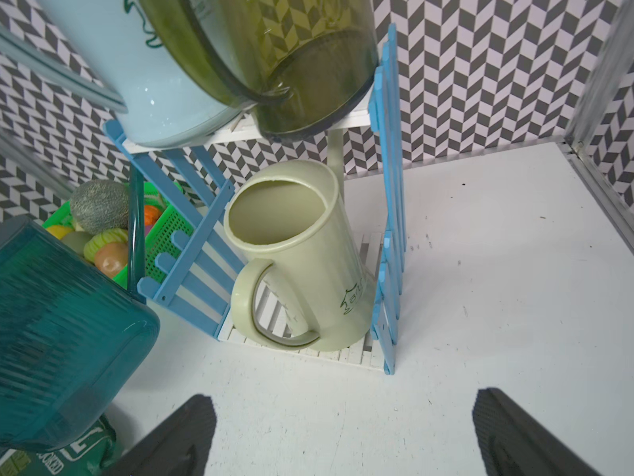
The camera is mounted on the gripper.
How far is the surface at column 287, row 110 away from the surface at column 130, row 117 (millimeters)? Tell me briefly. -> About 127 millimeters apart.
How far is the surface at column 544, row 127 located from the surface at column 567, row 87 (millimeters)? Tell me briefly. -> About 68 millimeters, straight-line.
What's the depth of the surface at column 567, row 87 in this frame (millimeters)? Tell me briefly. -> 462 millimeters, roughly.
